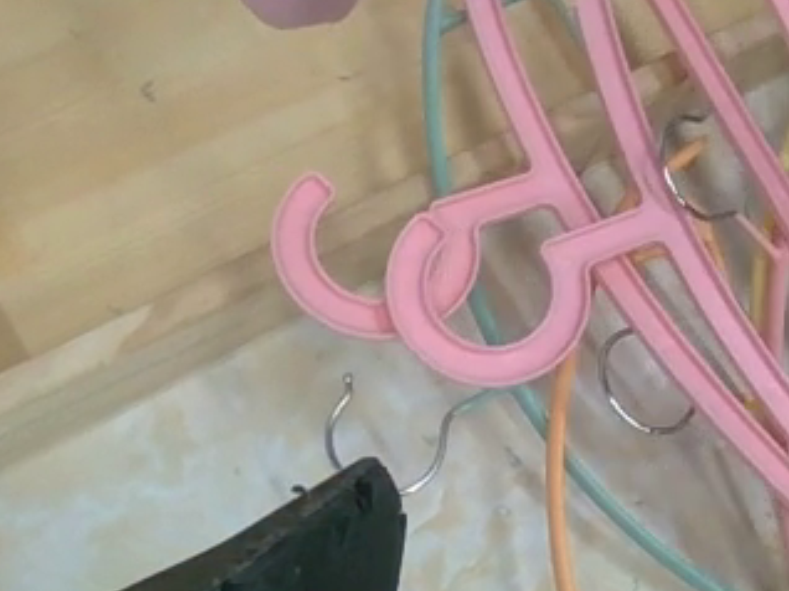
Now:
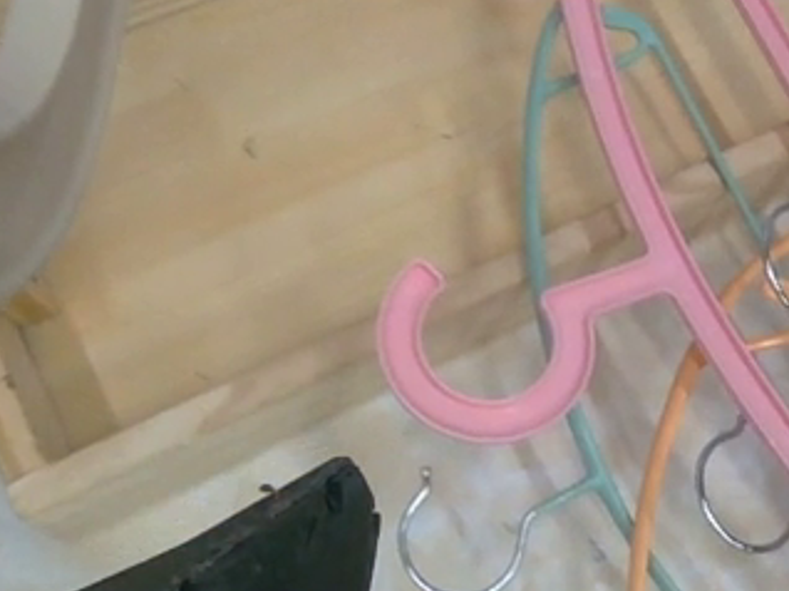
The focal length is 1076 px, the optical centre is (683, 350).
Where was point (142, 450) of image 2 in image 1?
[64, 370]
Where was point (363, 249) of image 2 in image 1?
[268, 185]
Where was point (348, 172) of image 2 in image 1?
[248, 113]
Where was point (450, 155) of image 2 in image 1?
[348, 95]
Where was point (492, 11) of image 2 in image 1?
out of view
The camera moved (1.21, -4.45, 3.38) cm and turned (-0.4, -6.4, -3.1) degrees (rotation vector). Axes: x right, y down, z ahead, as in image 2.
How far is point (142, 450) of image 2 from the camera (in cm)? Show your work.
Match in image 1: (64, 370)
Lens distortion: small
Corrected for the turn = (64, 370) rotated by (0.4, 6.4, 3.1) degrees = (215, 333)
Shift in y = 333 - 450 = -117 px
Pixels from centre = 333 - 350 = -17 px
Depth = (focal length * move down - pixels from centre * move ahead) / shift = (1076 * (-4.45) - (-17) * 3.38) / (-117) = (-4788.2 - (-57.46)) / (-117) = -4730.74 / (-117) = 40.4 cm
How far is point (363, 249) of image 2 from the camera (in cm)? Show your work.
Match in image 1: (268, 185)
Lens distortion: small
Corrected for the turn = (268, 185) rotated by (0.4, 6.4, 3.1) degrees = (410, 165)
Shift in y = 165 - 249 = -84 px
Pixels from centre = 165 - 350 = -185 px
Depth = (focal length * move down - pixels from centre * move ahead) / shift = (1076 * (-4.45) - (-185) * 3.38) / (-84) = (-4788.2 - (-625.3)) / (-84) = -4162.9 / (-84) = 49.6 cm
